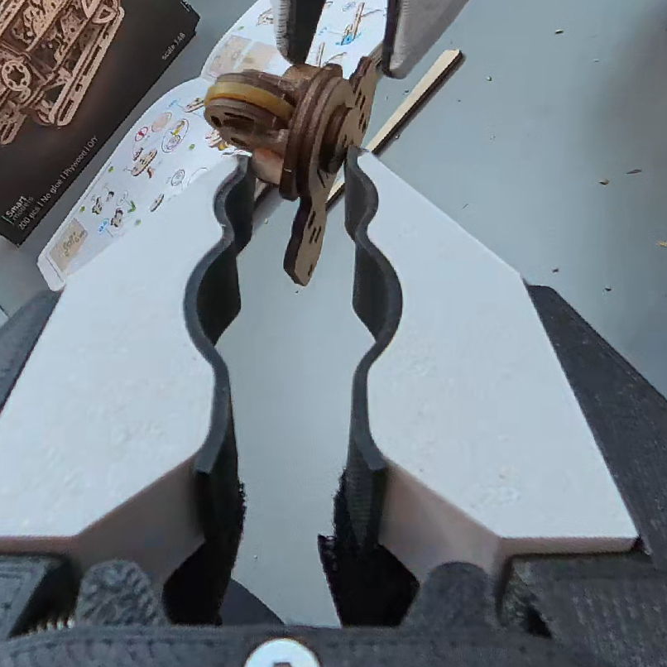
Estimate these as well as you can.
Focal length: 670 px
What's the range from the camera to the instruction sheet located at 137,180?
roughly 14.0 in
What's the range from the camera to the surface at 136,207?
roughly 13.7 in
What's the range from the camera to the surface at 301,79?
roughly 5.3 in
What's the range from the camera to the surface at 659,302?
roughly 7.3 in
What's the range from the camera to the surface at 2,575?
roughly 2.5 in
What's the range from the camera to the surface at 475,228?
roughly 9.0 in
